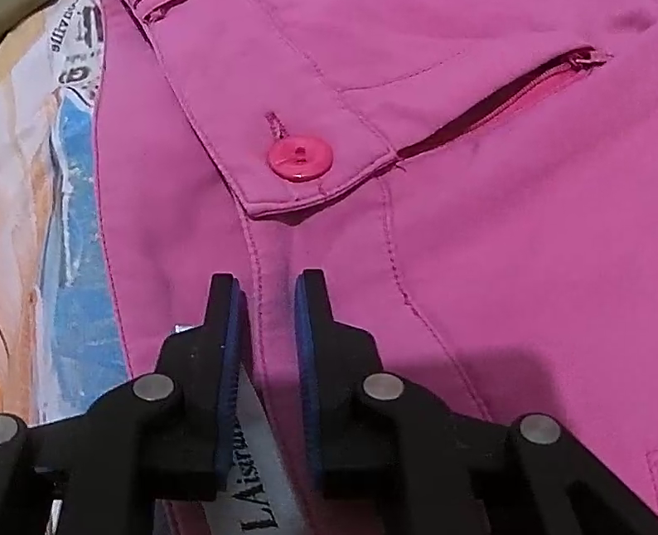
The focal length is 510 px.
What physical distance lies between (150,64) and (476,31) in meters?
0.12

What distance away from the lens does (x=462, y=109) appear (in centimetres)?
14.0

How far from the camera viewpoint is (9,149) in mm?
158

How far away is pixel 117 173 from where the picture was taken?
0.13m

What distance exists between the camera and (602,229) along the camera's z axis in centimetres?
13.0

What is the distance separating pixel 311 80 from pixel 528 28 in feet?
0.28

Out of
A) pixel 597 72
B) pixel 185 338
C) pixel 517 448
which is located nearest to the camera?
pixel 517 448

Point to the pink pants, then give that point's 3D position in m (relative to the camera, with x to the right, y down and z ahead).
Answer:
(557, 209), at (0.064, -0.014, 0.133)

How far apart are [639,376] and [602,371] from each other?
11 mm

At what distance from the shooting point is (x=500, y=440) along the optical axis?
0.262 feet

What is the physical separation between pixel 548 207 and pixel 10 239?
0.560 feet

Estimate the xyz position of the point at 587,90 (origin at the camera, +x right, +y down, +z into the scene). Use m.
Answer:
(0.084, -0.051, 0.141)

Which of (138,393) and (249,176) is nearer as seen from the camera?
(138,393)

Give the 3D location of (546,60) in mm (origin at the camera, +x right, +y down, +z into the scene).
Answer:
(73, -63, 145)

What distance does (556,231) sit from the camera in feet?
0.43

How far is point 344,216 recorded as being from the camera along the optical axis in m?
0.13

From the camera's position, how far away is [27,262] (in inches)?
5.60

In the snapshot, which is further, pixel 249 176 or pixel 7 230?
pixel 7 230
